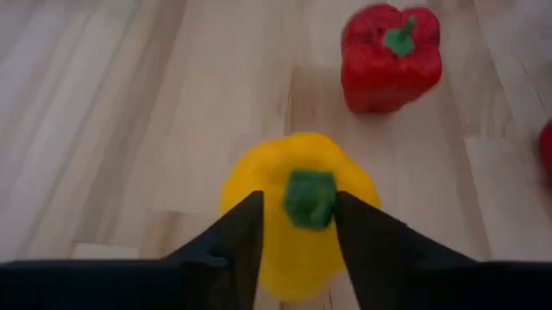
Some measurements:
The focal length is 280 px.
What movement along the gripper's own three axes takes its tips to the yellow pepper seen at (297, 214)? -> left 0.2cm, down 0.4cm, forward 0.0cm
